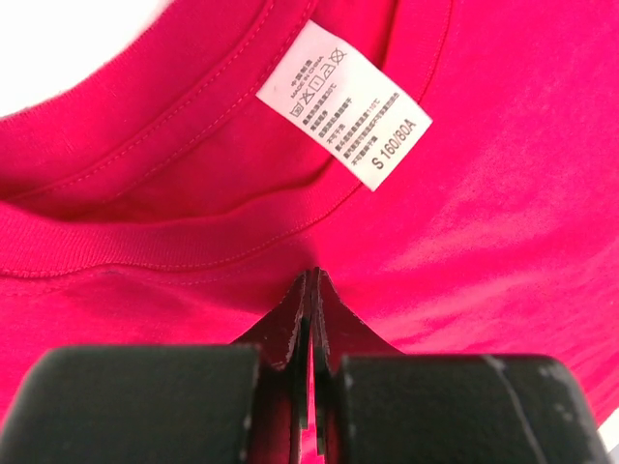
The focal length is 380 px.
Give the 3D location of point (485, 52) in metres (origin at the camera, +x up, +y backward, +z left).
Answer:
(0.065, -0.135, -0.061)

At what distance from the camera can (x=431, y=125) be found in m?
0.141

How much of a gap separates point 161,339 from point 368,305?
9.0 centimetres

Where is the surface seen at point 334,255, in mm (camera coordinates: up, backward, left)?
(-9, -148, -8)

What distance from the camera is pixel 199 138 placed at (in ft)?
0.359

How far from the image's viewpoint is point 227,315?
0.146m

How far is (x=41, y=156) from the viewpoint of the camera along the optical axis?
0.315ft

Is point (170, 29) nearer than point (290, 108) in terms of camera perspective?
Yes

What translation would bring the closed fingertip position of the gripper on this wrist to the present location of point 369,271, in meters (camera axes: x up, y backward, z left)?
(0.002, -0.014, -0.025)

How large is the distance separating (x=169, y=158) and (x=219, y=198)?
0.020m

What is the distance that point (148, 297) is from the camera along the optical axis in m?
0.128

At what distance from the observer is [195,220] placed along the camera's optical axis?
0.400 ft

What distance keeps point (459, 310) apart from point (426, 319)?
1.02 inches

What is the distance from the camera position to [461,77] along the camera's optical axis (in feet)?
0.447

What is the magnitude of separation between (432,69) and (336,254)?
0.245ft

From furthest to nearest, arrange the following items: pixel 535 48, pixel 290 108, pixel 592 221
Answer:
pixel 592 221
pixel 535 48
pixel 290 108

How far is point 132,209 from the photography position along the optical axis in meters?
0.112

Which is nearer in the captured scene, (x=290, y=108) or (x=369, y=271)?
(x=290, y=108)

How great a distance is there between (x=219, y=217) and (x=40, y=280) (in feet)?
0.174

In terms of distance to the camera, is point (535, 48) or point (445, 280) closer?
point (535, 48)

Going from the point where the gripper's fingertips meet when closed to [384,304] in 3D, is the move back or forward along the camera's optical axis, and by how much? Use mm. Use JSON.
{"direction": "forward", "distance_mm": 32}

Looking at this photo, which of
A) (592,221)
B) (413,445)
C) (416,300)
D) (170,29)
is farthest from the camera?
(592,221)

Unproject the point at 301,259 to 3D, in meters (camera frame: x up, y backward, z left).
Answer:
(-0.010, -0.143, 0.005)

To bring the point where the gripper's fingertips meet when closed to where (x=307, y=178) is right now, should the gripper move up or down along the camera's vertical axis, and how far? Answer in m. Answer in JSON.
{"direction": "up", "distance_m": 0.038}

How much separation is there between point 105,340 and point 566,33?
0.205 meters

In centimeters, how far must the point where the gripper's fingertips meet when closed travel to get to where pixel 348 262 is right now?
1.7

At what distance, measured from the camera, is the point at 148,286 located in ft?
0.412
